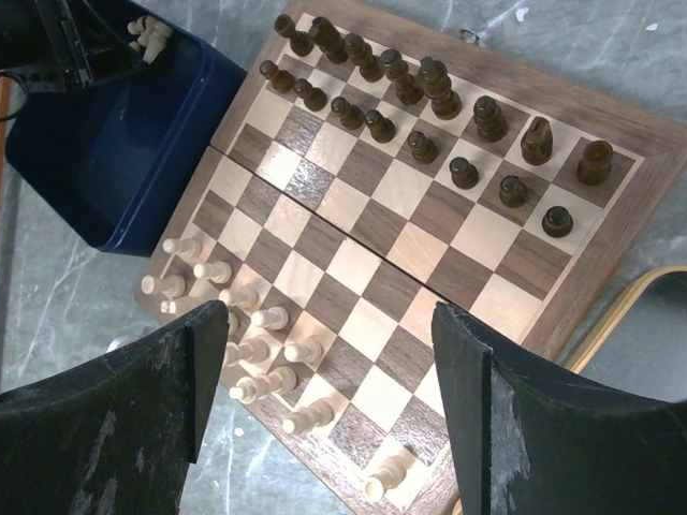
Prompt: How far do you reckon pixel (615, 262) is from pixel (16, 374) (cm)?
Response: 55.2 cm

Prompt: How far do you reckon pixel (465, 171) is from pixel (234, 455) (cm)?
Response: 27.2 cm

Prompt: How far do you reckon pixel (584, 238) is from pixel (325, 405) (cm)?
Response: 18.5 cm

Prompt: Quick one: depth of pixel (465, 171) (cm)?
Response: 25.9 cm

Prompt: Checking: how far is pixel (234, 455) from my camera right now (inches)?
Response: 14.2 in

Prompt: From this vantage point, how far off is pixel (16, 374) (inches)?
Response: 19.0 in

